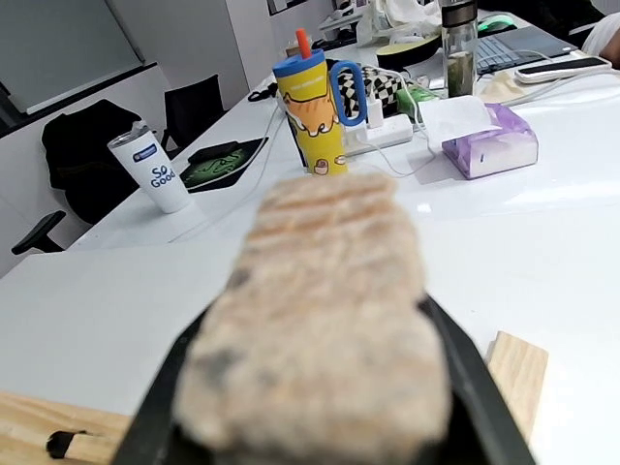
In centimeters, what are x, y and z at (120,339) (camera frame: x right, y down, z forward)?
(-26.6, 12.8, 40.2)

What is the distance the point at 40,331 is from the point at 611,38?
1468 mm

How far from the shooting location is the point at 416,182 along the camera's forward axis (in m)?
0.48

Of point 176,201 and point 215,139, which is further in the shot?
point 215,139

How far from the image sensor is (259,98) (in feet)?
4.21

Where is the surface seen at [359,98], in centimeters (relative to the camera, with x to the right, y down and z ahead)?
(7.3, -24.4, 48.9)

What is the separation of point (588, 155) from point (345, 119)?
357 mm

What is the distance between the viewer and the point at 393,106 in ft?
2.26

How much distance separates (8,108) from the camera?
4.916 ft

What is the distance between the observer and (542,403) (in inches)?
8.61

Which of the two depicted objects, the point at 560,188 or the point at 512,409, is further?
the point at 560,188

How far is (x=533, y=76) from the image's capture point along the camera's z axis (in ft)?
2.01

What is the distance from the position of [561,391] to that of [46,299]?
0.75 metres

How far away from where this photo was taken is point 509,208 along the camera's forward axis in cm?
37.9

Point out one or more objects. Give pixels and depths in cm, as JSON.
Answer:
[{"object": "purple tissue box", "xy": [490, 145], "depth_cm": 41.4}]

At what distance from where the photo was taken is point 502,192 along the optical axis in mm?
405

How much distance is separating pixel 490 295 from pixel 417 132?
0.43 meters

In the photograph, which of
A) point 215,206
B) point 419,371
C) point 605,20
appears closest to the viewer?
point 419,371
